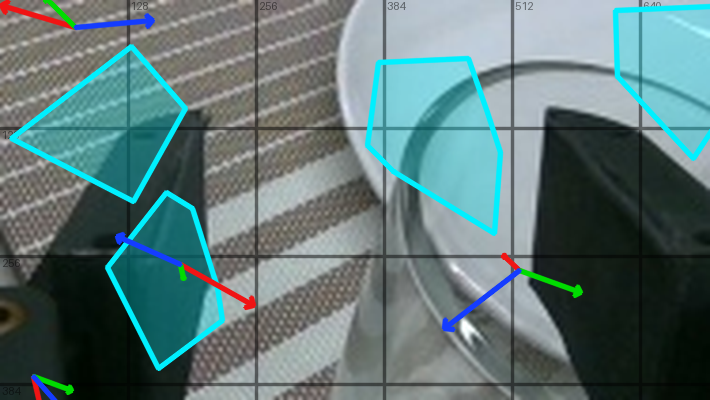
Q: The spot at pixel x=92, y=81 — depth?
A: In this image, the depth of the spot at pixel x=92, y=81 is roughly 25.6 centimeters.
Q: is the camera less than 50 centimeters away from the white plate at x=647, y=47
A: yes
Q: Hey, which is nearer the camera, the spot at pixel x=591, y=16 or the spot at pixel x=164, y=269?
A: Between the spot at pixel x=591, y=16 and the spot at pixel x=164, y=269, the one that comes first in depth is the spot at pixel x=164, y=269.
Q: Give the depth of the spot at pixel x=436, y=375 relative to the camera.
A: The estimated depth of the spot at pixel x=436, y=375 from the camera is 10.3 centimeters.
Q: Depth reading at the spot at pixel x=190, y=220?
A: From where the picture was taken, the spot at pixel x=190, y=220 is about 8.9 centimeters away.
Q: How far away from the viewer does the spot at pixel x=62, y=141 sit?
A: The camera sees the spot at pixel x=62, y=141 at a depth of 23.9 centimeters.
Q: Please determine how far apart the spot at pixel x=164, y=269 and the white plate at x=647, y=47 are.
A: The direct distance between the spot at pixel x=164, y=269 and the white plate at x=647, y=47 works out to 27.8 centimeters.
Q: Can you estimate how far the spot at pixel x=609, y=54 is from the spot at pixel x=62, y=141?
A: Taking depth into account, the spot at pixel x=62, y=141 and the spot at pixel x=609, y=54 are 19.7 centimeters apart.
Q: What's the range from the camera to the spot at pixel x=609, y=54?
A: From the lens, the spot at pixel x=609, y=54 is about 30.5 centimeters away.
